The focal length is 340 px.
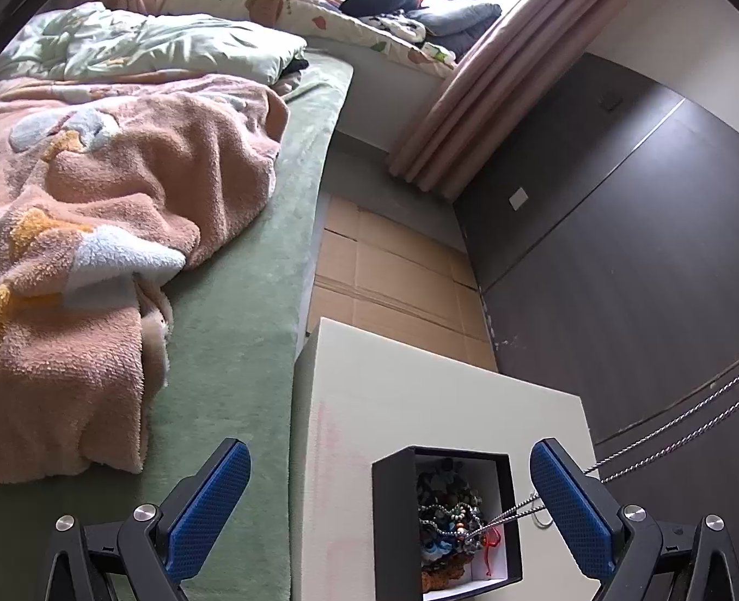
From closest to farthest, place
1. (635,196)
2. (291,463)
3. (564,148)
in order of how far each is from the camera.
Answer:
(291,463) → (635,196) → (564,148)

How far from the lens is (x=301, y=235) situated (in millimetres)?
394

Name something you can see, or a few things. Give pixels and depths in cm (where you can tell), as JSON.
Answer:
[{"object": "black box", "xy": [393, 531], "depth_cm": 18.9}, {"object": "silver chain", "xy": [688, 436]}]

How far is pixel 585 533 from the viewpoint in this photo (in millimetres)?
57

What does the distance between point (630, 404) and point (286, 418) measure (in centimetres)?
81.3

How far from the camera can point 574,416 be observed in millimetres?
420

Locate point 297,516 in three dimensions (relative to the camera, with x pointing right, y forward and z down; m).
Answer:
(-0.054, 0.199, 0.151)

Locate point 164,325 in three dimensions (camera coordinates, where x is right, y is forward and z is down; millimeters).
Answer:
(-134, 189, 12)

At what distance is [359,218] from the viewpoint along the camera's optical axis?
127.6 cm

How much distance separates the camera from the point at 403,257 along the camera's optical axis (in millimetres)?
1254

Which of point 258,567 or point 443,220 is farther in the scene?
point 443,220

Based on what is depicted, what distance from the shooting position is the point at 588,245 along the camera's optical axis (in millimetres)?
891

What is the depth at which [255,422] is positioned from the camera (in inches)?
9.02

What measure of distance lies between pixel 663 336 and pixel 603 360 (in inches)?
7.69

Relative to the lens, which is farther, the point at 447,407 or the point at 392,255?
the point at 392,255

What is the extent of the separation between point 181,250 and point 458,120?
4.621 ft

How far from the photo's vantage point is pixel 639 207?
0.731 metres

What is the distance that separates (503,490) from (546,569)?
15.6 centimetres
